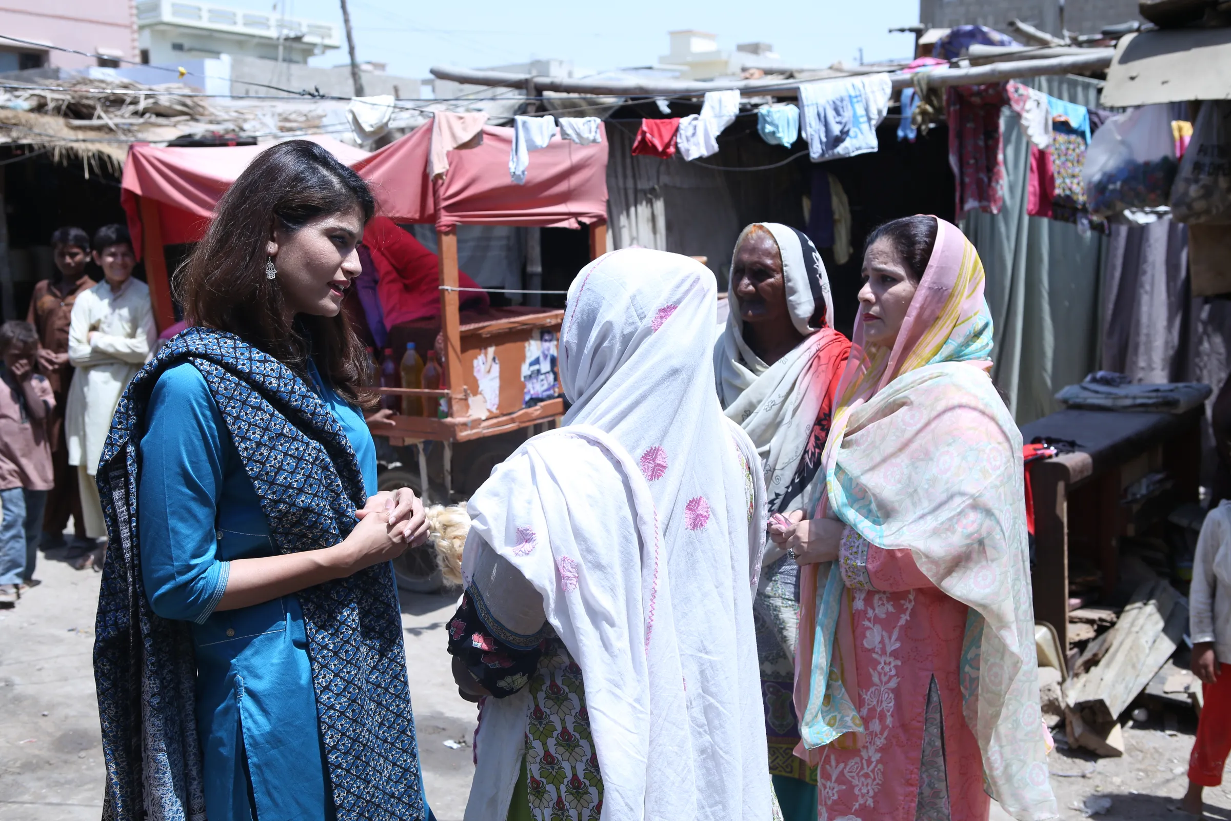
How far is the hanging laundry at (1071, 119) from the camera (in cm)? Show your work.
Endpoints: (1048, 96), (1089, 144)
Real size ≈ 42.8 cm
Apparent size = √((1089 − 1048)² + (144 − 96)²) = 63 px
Focal length ≈ 970 px
Depth = focal length × real size ÷ apparent size = 970 × 42.8 ÷ 63 = 659.0 cm
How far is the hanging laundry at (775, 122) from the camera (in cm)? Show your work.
Endpoints: (785, 103), (785, 147)
Real size ≈ 28.2 cm
Apparent size = 147 − 103 = 44 px
Depth = focal length × real size ÷ apparent size = 970 × 28.2 ÷ 44 = 621.7 cm
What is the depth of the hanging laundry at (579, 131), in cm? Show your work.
Endpoints: (558, 121), (601, 120)
Real size ≈ 25.6 cm
Apparent size = √((601 − 558)² + (121 − 120)²) = 43 px
Depth = focal length × real size ÷ apparent size = 970 × 25.6 ÷ 43 = 577.5 cm
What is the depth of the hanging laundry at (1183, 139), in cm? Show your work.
Endpoints: (1174, 119), (1180, 159)
Real size ≈ 20.9 cm
Apparent size = √((1180 − 1174)² + (159 − 119)²) = 40 px
Depth = focal length × real size ÷ apparent size = 970 × 20.9 ÷ 40 = 506.8 cm
